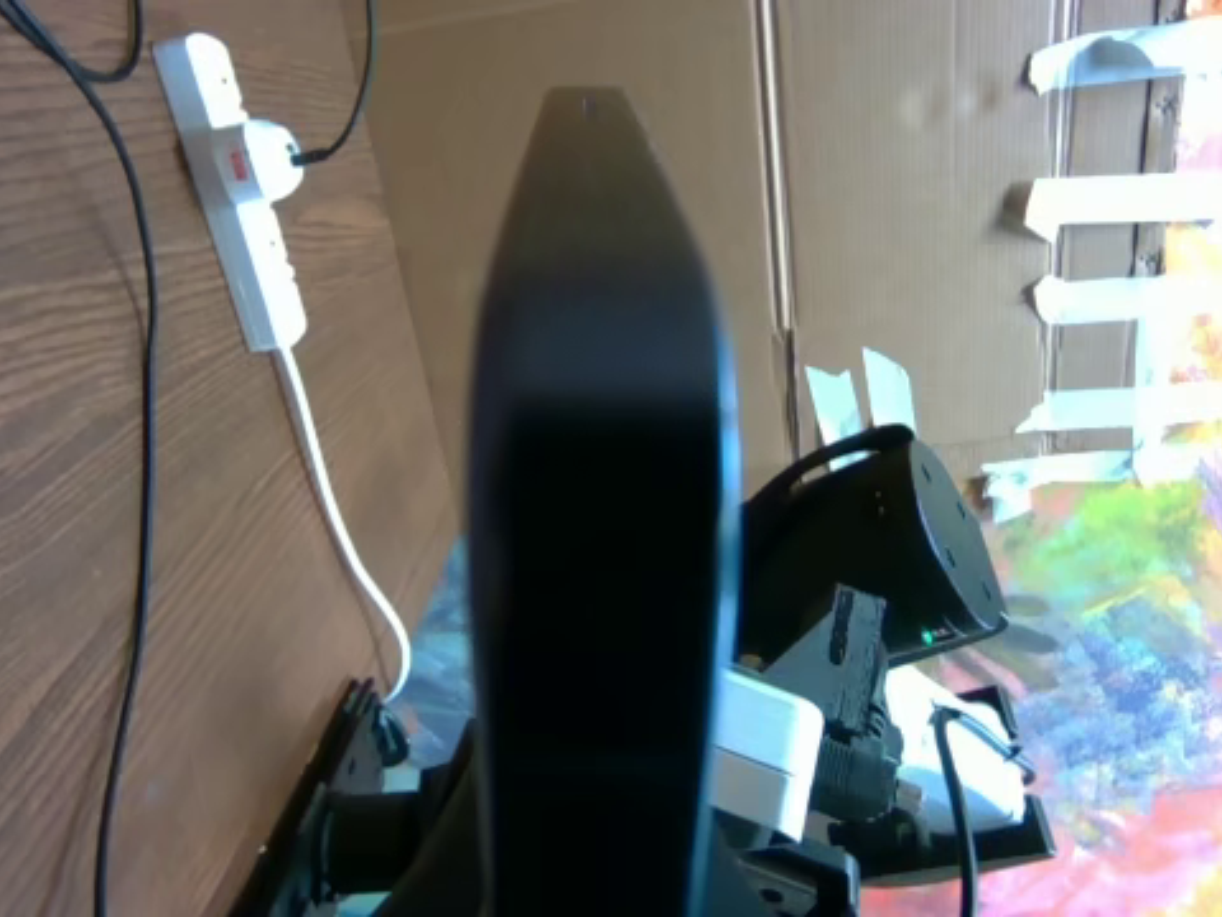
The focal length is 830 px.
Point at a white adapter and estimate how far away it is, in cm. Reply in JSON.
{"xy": [235, 149], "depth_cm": 51.7}
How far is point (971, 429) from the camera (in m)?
1.010
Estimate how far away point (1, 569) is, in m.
0.353
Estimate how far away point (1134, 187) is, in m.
0.892
